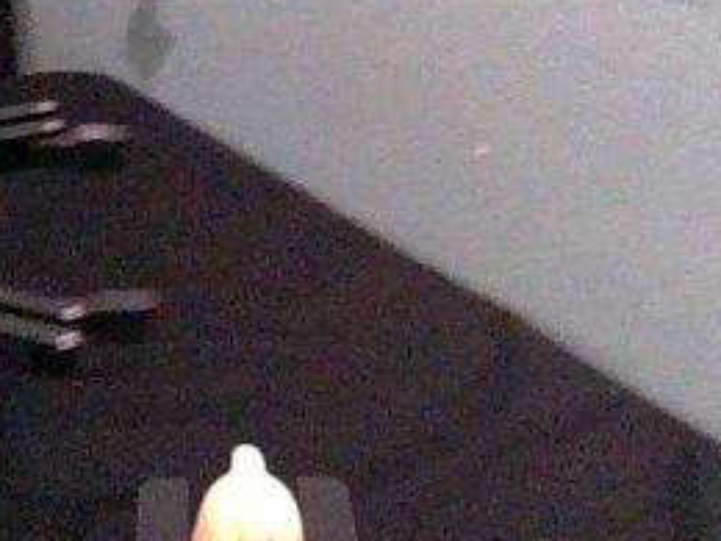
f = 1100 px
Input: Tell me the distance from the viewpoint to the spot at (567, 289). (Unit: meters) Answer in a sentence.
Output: I'd estimate 0.551 m.
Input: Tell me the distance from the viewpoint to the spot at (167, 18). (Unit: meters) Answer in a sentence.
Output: I'd estimate 0.765 m.
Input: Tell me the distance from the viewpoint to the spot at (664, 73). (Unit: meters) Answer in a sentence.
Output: I'd estimate 0.479 m.
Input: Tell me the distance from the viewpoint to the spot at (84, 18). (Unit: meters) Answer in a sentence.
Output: I'd estimate 0.859 m.
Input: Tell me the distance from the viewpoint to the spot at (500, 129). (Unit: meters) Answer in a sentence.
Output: I'd estimate 0.555 m.
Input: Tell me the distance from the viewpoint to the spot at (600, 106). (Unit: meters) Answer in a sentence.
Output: I'd estimate 0.508 m.
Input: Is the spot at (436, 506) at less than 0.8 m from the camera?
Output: yes
